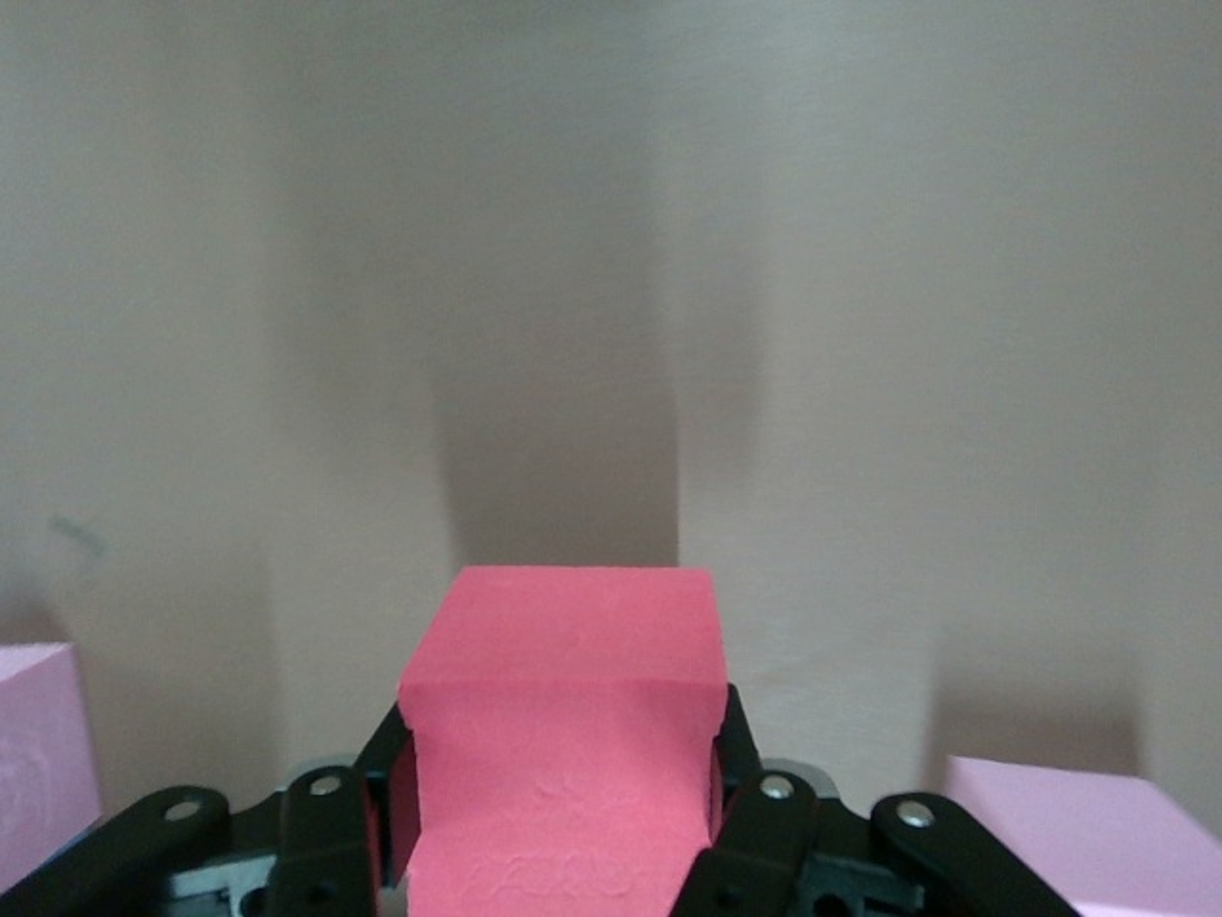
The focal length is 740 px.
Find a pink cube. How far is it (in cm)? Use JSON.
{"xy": [48, 782], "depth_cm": 23.7}
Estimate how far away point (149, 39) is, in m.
0.219
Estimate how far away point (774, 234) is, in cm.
21.5
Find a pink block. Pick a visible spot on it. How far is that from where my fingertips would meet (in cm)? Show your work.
Where the fingertips would meet: pixel (570, 746), depth ≈ 16.4 cm
Pink block: pixel (562, 692), depth ≈ 12.9 cm
Forward = object depth - fingertip depth = 12.9 - 16.4 = -3.5 cm
Right of the fingertips ≈ 0.1 cm
Down from the fingertips ≈ -2.3 cm
Total distance = √(forward² + right² + down²) = √((-3.5)² + 0.1² + (-2.3)²) = 4.2 cm
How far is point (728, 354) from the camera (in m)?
0.221
